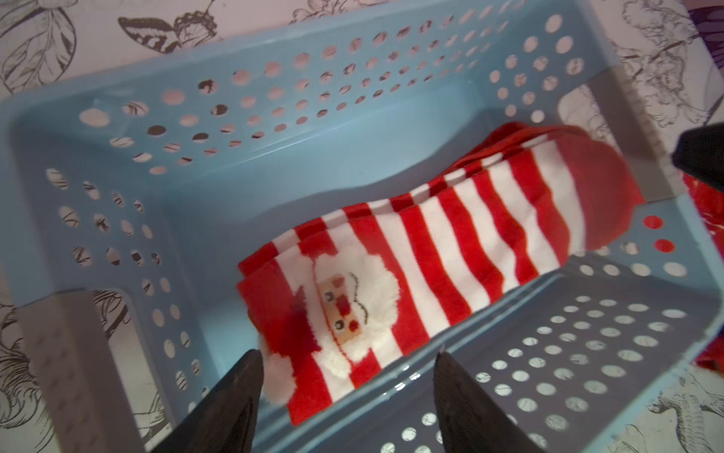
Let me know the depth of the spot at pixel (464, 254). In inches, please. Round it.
About 6 inches.
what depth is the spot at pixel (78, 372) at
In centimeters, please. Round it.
About 8 centimeters.
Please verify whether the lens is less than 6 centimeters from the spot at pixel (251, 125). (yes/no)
No.
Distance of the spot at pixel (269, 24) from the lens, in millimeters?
About 199 millimeters.
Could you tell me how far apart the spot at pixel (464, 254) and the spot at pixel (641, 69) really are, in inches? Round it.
About 14 inches.
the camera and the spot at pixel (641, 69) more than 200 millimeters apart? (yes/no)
Yes.
